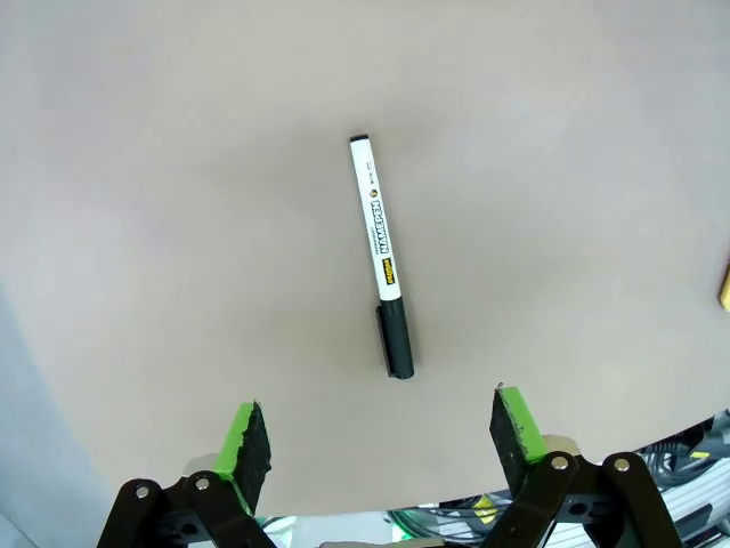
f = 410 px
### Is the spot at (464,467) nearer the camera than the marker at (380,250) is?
no

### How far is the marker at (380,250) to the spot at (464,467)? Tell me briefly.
About 16.9 cm, straight-line.

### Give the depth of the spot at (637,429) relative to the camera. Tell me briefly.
Looks like 25.2 cm.

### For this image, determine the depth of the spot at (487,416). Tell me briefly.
The spot at (487,416) sits about 25.2 cm away.

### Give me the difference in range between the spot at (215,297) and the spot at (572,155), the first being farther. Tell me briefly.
It's 3.9 cm farther away.

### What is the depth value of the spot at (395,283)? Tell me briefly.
Around 22.0 cm.

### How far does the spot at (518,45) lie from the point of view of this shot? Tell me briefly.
18.3 cm.

